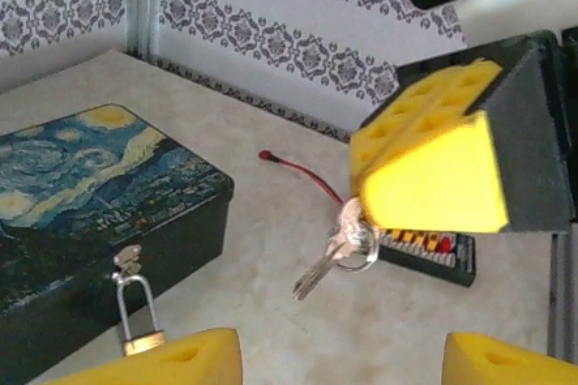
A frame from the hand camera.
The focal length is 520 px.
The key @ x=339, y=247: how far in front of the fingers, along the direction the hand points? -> 4.5 cm
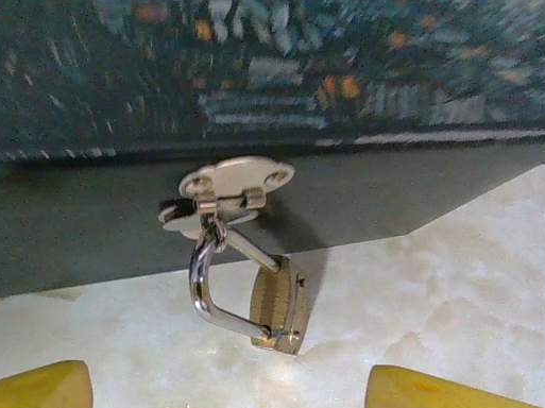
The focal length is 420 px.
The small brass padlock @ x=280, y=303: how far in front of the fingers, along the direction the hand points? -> 4.1 cm
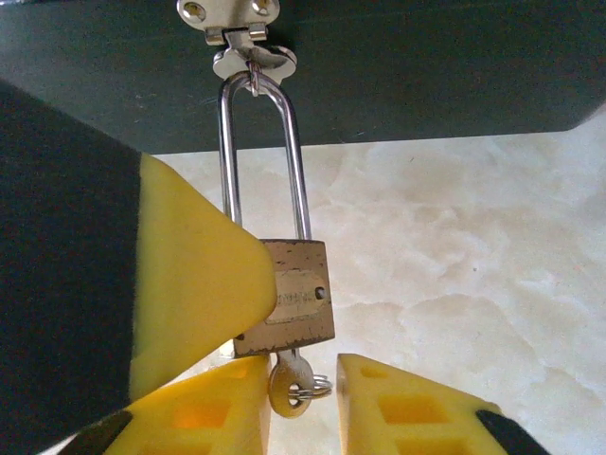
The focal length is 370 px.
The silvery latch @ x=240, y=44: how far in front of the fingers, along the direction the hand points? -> 3.4 cm
